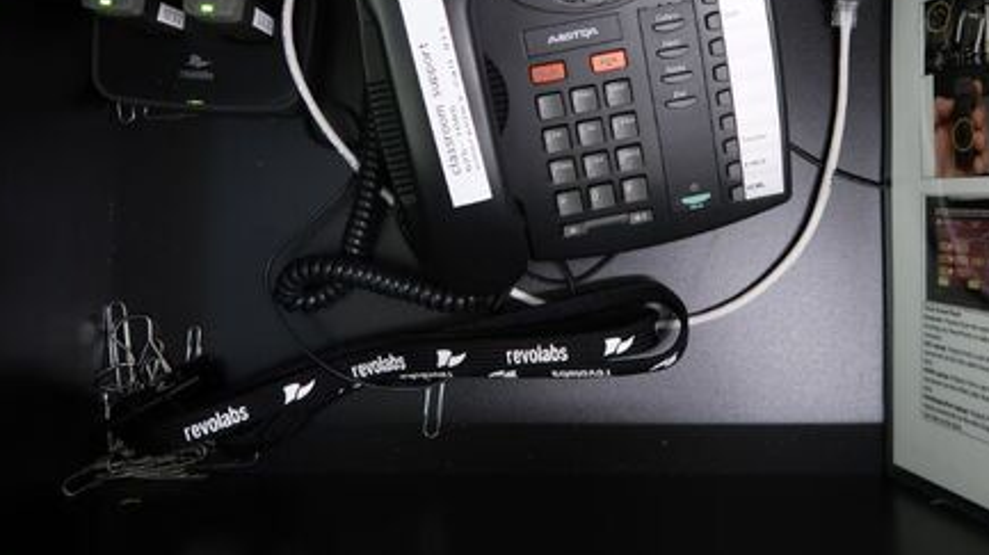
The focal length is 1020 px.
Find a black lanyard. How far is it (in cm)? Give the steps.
Position in the image: (432, 359)
Endpoints: (117, 432), (684, 309)
Span in pixels = sqrt((684 - 117)**2 + (432 - 309)**2) = 580 px
Real span ~ 29.4 cm
Depth = focal length * real span / span in pixels = 1020 * 29.4 / 580 = 51.7 cm
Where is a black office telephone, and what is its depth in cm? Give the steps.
Position in the image: (569, 62)
Endpoints: (368, 94), (770, 26)
Span in pixels = sqrt((770 - 368)**2 + (94 - 26)**2) = 408 px
Real span ~ 19.4 cm
Depth = focal length * real span / span in pixels = 1020 * 19.4 / 408 = 48.5 cm
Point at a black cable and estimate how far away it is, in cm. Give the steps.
Position in the image: (359, 259)
Endpoints: (295, 259), (496, 309)
Span in pixels = sqrt((496 - 295)**2 + (309 - 259)**2) = 207 px
Real span ~ 10.7 cm
Depth = focal length * real span / span in pixels = 1020 * 10.7 / 207 = 52.7 cm
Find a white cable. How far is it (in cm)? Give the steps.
Position in the image: (521, 293)
Endpoints: (279, 14), (823, 202)
Span in pixels = sqrt((823 - 279)**2 + (202 - 14)**2) = 576 px
Real span ~ 30.8 cm
Depth = focal length * real span / span in pixels = 1020 * 30.8 / 576 = 54.5 cm
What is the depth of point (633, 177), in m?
0.493
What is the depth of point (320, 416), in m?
0.550
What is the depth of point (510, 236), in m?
0.477
